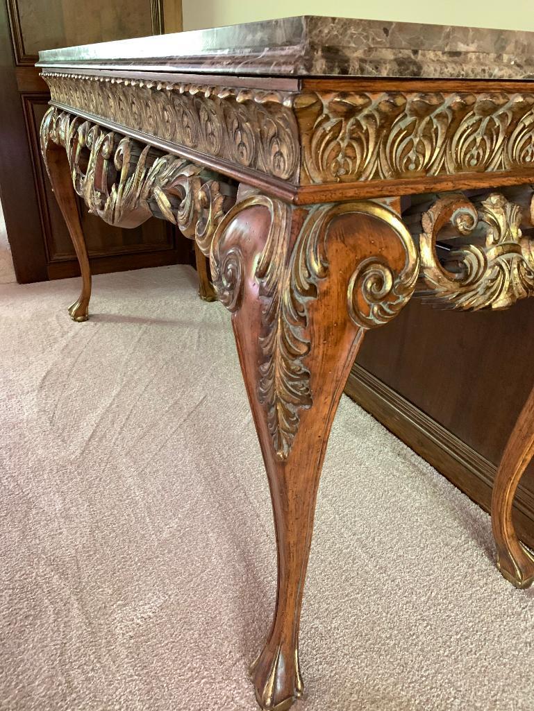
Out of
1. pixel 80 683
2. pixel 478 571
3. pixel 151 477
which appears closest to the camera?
pixel 80 683

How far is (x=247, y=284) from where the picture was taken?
444 millimetres

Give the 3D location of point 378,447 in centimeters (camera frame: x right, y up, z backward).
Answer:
(24, -20, -112)

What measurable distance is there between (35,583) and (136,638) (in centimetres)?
20

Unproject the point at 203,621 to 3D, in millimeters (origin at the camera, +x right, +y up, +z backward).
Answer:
(-90, -377, -751)

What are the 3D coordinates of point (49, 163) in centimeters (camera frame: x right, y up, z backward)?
(-57, 50, -139)

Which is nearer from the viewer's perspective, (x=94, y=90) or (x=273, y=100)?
(x=273, y=100)

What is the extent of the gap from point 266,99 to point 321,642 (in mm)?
680

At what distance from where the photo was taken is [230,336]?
1581mm

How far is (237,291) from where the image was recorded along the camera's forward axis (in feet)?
1.50

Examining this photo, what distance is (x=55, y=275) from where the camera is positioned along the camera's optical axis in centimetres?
197

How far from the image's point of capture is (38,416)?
1.20 meters

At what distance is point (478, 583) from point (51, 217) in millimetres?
1731

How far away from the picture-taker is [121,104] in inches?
29.6

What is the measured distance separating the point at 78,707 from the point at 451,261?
68cm

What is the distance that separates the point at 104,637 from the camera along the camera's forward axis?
73 cm

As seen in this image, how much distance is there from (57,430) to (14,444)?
0.29ft

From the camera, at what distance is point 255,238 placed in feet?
1.42

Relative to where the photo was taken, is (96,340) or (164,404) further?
(96,340)

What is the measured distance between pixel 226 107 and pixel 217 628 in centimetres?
66

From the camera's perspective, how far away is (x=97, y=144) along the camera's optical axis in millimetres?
883

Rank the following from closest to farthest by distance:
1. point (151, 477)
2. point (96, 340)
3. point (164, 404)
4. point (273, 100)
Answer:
point (273, 100)
point (151, 477)
point (164, 404)
point (96, 340)
